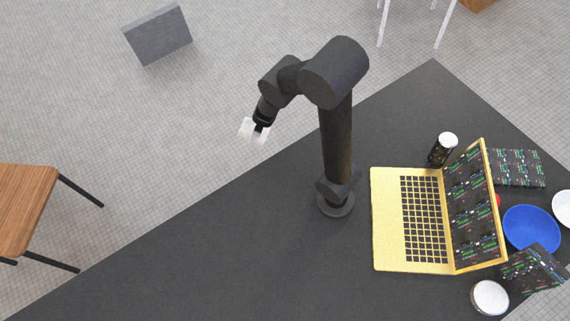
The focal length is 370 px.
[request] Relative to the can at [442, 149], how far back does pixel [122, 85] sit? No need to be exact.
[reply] That's about 151 cm.
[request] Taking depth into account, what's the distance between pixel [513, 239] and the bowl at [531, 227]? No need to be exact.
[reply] About 7 cm, straight-line.
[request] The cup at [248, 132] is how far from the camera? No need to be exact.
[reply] Estimated at 111 cm.
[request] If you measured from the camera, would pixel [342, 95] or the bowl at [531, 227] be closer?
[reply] That's pixel [342, 95].
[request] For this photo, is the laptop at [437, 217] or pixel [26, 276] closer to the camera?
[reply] Going with the laptop at [437, 217].
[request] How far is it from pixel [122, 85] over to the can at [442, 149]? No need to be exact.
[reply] I get 225 cm.
